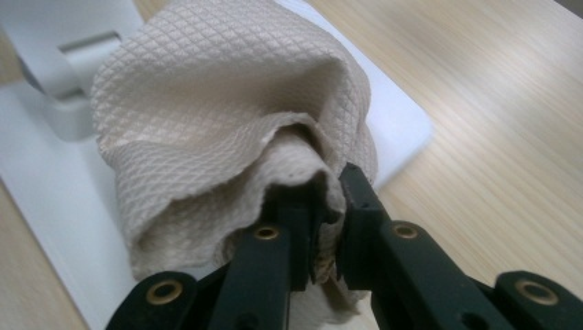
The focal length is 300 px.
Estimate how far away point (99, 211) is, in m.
0.103
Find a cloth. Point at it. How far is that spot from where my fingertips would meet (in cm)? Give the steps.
Where the fingertips would meet: at (314, 182), depth ~ 11.2 cm
Cloth: at (231, 95), depth ~ 8.6 cm
Ahead = object depth - fingertip depth = 8.6 - 11.2 = -2.6 cm
Right of the fingertips ~ -2.6 cm
Down from the fingertips ~ -2.7 cm
Straight-line distance = sqrt(ahead**2 + right**2 + down**2) = sqrt((-2.6)**2 + (-2.6)**2 + (-2.7)**2) = 4.6 cm
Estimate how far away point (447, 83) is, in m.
0.204
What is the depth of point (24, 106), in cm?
11.2
